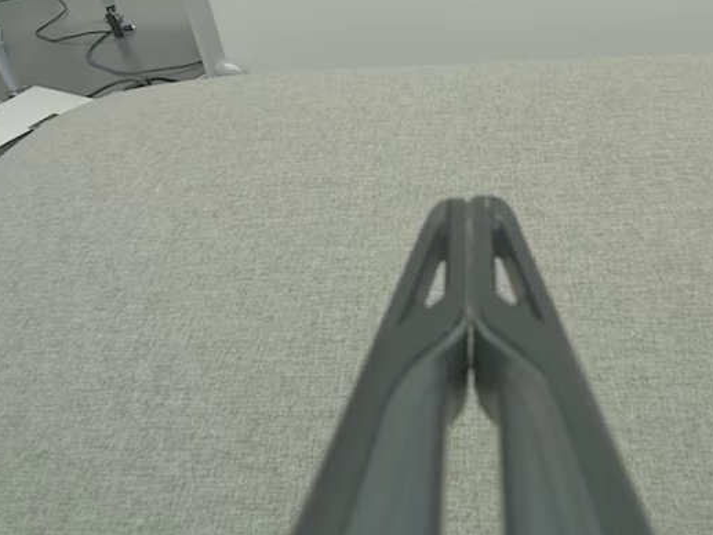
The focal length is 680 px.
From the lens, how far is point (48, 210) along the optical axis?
37.4 cm

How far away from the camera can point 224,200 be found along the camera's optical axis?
1.129ft

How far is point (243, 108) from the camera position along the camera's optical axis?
417 millimetres

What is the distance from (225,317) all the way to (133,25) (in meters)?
1.413

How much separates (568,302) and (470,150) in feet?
0.368

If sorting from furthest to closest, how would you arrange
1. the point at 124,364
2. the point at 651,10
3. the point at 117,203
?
the point at 651,10 → the point at 117,203 → the point at 124,364

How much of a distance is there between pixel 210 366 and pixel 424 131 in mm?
167

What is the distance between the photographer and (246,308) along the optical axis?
0.937ft

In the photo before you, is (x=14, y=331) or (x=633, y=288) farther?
(x=14, y=331)

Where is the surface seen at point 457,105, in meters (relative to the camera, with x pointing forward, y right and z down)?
(0.373, 0.057, -0.092)

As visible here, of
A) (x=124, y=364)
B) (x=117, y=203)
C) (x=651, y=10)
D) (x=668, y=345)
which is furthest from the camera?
(x=651, y=10)

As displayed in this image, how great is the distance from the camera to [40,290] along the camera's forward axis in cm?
32.3

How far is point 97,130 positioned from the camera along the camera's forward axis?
17.21 inches

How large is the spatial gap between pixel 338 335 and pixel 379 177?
98 millimetres

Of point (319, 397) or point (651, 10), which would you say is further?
point (651, 10)

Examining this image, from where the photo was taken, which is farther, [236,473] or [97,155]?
[97,155]

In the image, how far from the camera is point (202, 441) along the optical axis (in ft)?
0.808

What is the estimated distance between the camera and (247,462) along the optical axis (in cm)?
23.7

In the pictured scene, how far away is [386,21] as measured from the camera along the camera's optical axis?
586mm

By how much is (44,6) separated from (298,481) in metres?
1.799

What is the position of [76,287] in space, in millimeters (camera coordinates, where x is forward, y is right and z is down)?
(318, -123, 7)

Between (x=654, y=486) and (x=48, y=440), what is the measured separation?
0.206m

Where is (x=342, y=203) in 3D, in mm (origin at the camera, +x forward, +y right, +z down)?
(323, -6, -31)
